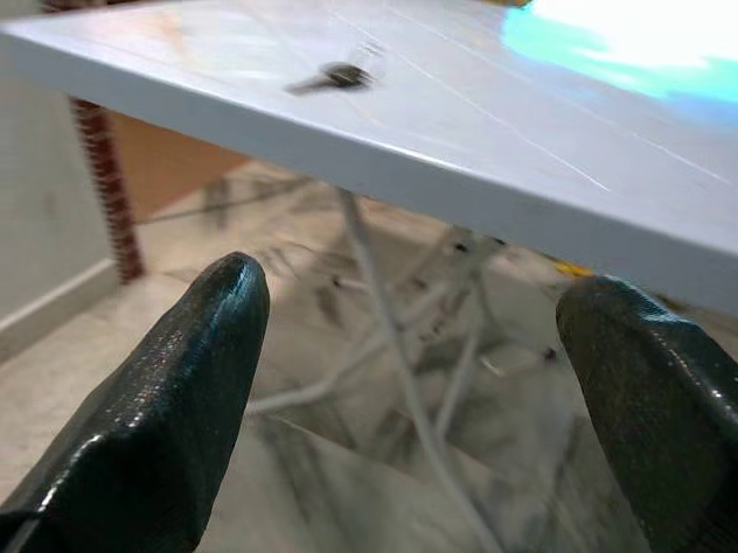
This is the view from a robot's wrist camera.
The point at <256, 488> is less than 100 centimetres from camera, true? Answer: yes
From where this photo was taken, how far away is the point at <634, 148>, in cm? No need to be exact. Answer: 33 centimetres
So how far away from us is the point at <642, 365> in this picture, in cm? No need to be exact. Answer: 7 centimetres
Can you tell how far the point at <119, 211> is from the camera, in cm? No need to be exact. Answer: 108 centimetres
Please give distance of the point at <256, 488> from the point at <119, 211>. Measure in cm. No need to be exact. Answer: 69 centimetres
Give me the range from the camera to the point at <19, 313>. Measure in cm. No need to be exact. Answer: 97 centimetres
